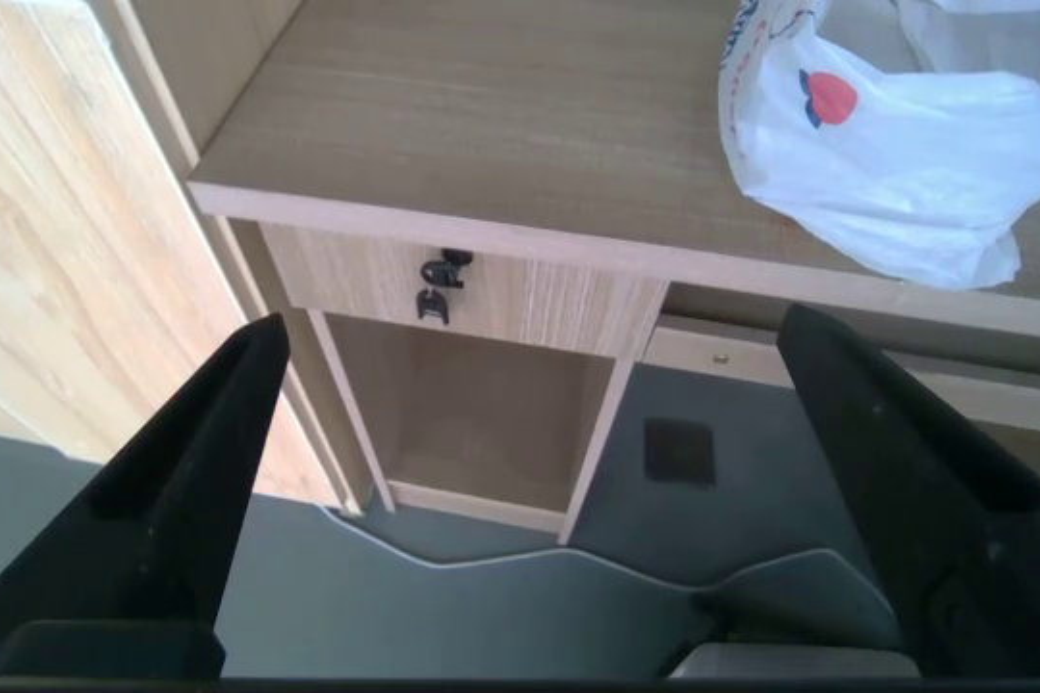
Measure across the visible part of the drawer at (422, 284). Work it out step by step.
Actual size ~ 29.3 cm
Edge pixels: (276, 262), (653, 321)
Size in the image = sqrt((653 - 276)**2 + (321 - 262)**2) = 382 px
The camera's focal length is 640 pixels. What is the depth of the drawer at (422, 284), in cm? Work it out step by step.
Distance from the camera = focal length * actual size / size in the image = 640 * 29.3 / 382 = 49.1 cm
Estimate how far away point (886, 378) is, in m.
0.100
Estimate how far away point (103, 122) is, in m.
0.398
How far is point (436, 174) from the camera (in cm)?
42.1
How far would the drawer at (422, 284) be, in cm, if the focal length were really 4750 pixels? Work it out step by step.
Distance from the camera = focal length * actual size / size in the image = 4750 * 29.3 / 382 = 364.3 cm
